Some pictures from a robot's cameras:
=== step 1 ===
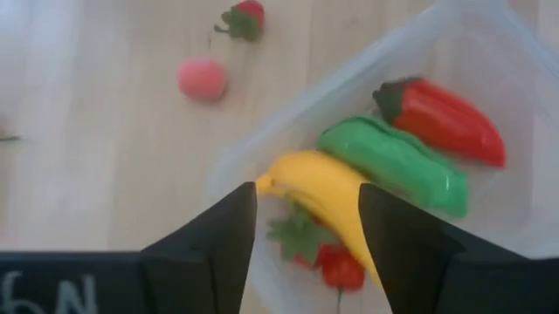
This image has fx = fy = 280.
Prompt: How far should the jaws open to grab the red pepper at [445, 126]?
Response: About 30 mm.

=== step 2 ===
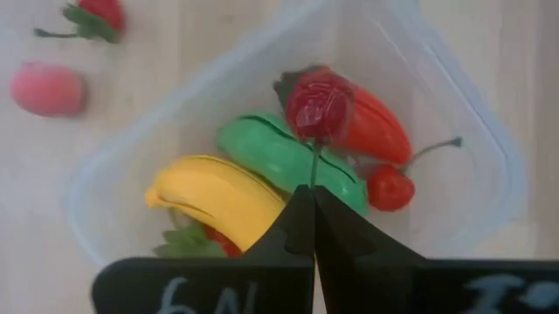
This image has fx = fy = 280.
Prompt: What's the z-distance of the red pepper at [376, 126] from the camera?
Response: About 138 mm.

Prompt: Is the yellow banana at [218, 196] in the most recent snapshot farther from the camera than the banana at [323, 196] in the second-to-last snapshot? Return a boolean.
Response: False

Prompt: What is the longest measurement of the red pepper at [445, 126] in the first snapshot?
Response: About 77 mm.

